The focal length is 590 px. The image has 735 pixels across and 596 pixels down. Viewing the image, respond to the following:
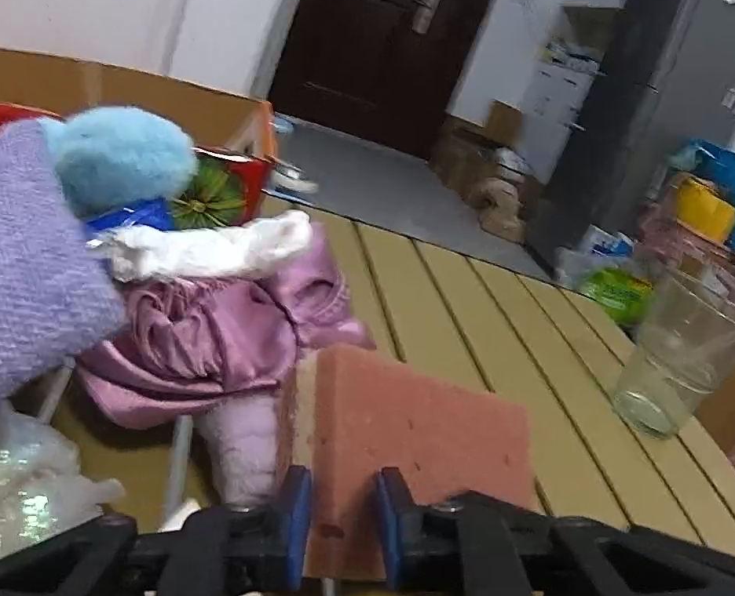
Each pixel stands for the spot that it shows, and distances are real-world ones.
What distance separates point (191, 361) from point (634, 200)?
2.425 meters

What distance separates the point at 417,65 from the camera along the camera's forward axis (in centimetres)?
365.4

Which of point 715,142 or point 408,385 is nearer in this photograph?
point 408,385

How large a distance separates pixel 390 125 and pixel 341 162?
83.9cm

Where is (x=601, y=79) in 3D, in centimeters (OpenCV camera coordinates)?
(109.5, -103.2, 245.5)

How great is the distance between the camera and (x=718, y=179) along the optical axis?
198.8 cm

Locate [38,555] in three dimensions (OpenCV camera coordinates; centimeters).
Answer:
(-5.1, 3.9, 7.4)

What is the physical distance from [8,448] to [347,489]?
8.8cm

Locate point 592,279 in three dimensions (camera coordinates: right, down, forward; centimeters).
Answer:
(83.5, -7.7, 206.9)

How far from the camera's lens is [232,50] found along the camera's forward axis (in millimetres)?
1437

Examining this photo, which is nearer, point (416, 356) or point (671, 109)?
point (416, 356)

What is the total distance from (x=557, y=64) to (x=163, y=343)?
3759 millimetres

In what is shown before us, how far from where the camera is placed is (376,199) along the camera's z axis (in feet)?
8.998

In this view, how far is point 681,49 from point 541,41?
1805 millimetres

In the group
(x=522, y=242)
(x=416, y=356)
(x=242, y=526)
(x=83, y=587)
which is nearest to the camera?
(x=83, y=587)

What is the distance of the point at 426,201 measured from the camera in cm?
303.5

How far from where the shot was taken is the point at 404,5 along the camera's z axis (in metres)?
3.461

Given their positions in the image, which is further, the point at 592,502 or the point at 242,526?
the point at 592,502

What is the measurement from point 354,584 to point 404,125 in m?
3.861

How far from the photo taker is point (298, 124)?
3.667 m

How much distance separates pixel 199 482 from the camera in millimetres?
207

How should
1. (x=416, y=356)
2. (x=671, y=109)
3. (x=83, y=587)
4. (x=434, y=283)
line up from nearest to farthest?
1. (x=83, y=587)
2. (x=416, y=356)
3. (x=434, y=283)
4. (x=671, y=109)

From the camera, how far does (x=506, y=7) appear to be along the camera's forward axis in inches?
138.41
